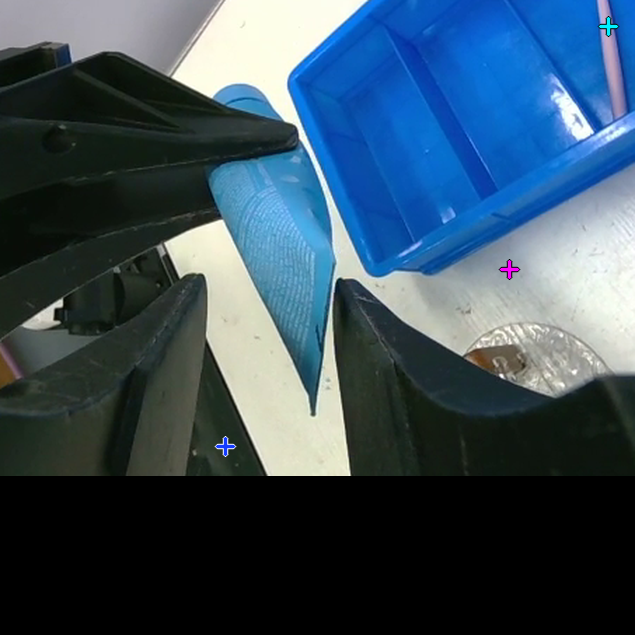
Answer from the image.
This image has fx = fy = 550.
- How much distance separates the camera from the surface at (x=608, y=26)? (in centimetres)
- About 39.0 cm
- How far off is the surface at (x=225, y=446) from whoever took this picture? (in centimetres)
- About 59.1 cm
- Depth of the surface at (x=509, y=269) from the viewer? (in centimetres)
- About 43.2 cm
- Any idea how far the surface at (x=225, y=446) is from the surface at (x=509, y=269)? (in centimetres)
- About 35.3 cm
